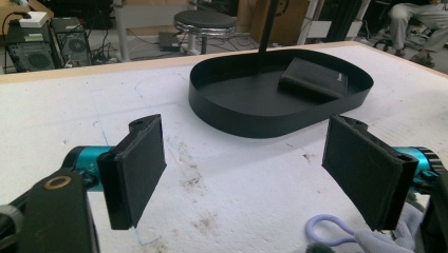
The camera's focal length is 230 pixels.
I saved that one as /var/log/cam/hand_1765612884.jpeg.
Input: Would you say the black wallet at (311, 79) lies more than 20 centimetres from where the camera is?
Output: yes
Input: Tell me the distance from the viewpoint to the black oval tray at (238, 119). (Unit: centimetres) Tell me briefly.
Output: 23.5 centimetres or so.
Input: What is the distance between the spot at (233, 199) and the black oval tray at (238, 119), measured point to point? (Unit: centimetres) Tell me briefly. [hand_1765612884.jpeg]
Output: Close to 8.4 centimetres.
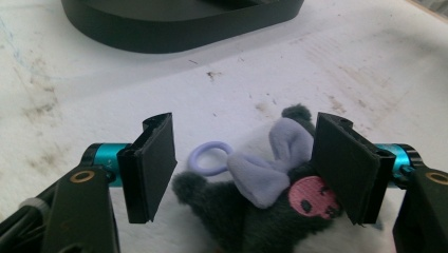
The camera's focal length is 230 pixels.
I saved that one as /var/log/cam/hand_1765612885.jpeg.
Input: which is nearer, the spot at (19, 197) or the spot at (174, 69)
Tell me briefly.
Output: Looks like the spot at (19, 197).
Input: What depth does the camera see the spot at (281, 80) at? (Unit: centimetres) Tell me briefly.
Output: Looks like 21.1 centimetres.
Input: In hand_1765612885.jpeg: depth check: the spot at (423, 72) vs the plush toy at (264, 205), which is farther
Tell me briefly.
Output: Probably the spot at (423, 72).
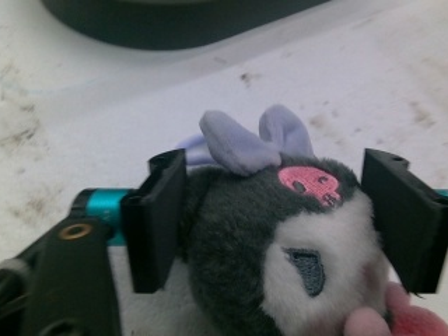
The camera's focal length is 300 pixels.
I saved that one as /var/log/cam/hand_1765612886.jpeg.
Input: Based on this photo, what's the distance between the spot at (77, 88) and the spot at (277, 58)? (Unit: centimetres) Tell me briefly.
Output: roughly 12.2 centimetres
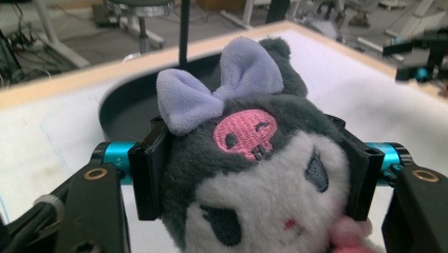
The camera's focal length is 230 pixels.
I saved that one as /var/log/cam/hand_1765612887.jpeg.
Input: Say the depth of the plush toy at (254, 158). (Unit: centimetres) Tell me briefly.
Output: The camera is 7.6 centimetres from the plush toy at (254, 158).
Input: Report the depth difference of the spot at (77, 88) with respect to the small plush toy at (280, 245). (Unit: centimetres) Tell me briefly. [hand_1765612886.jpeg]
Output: About 8.2 centimetres.
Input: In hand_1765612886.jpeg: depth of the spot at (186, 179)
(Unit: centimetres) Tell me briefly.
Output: Around 11.0 centimetres.
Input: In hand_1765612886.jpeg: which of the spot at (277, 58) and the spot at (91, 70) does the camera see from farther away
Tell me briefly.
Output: The more distant is the spot at (277, 58).
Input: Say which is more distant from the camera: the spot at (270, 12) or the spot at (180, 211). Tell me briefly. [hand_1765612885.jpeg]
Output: The spot at (270, 12) is the farther one.
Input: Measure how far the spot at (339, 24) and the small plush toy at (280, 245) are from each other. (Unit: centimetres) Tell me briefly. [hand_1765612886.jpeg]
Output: Somewhere around 21.4 centimetres.
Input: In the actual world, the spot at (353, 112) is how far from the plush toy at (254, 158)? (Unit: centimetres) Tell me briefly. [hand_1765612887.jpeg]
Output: Straight line: 38.3 centimetres.
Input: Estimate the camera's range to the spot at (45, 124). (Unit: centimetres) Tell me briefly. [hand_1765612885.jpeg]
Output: Roughly 13.7 centimetres.
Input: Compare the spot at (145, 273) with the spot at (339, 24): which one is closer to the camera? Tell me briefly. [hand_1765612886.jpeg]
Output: Looks like the spot at (145, 273).
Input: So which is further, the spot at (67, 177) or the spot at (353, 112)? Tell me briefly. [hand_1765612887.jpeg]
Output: Probably the spot at (353, 112).
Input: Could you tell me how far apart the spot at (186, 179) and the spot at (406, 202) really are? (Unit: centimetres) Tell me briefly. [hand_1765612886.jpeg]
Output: roughly 7.0 centimetres
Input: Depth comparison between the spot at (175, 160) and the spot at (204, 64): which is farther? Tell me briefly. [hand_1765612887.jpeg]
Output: The farther one is the spot at (204, 64).
